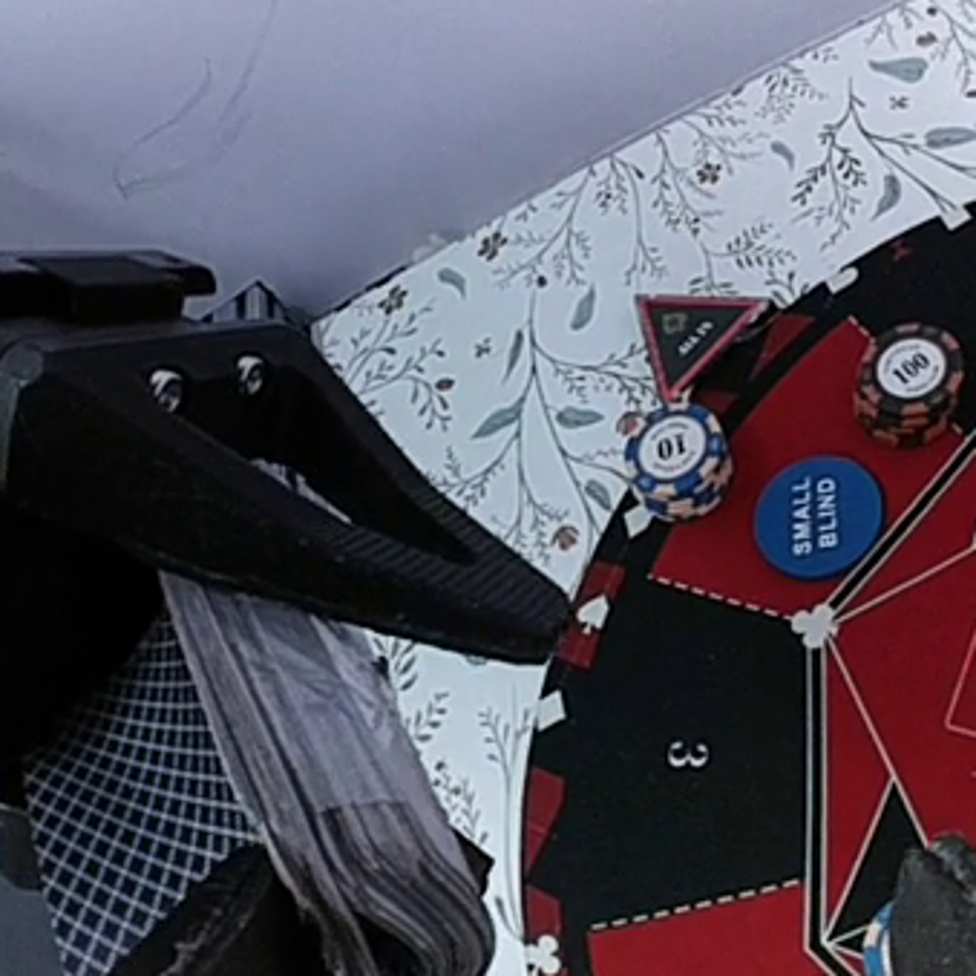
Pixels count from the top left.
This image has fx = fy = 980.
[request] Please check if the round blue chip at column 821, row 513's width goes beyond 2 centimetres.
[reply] Yep.
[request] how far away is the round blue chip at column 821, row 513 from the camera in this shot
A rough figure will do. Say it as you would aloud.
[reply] Thirty-five centimetres.
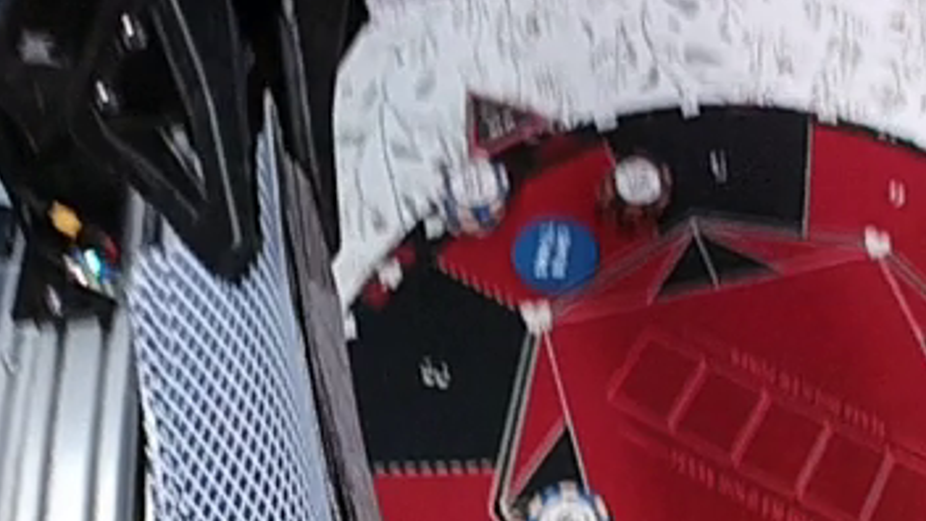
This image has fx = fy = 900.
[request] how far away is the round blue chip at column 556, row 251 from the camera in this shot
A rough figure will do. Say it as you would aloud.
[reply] Fifty centimetres.
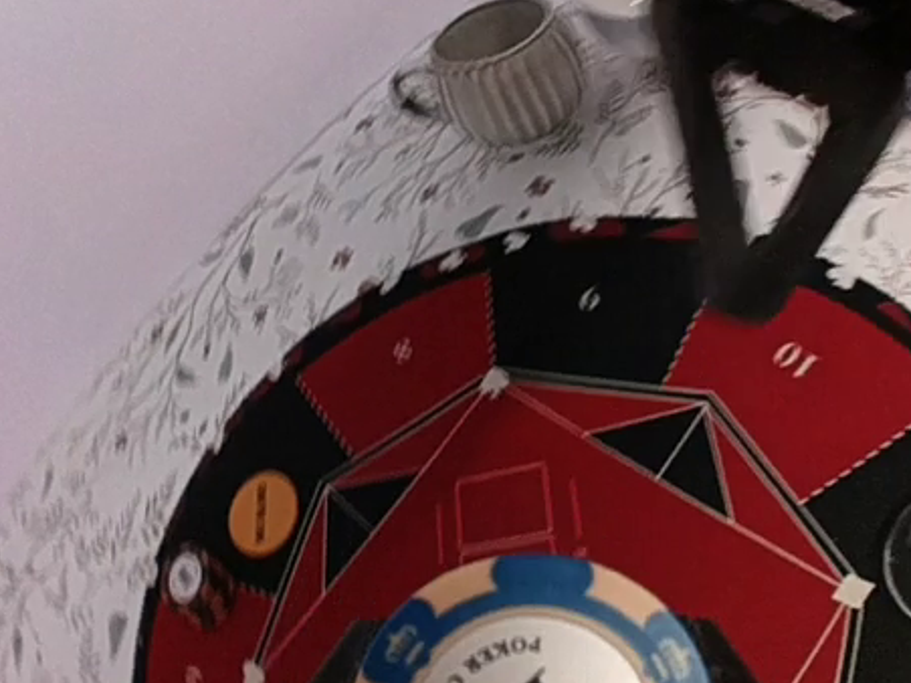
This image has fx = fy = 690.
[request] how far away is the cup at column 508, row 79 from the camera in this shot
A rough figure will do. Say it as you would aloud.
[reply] Forty centimetres.
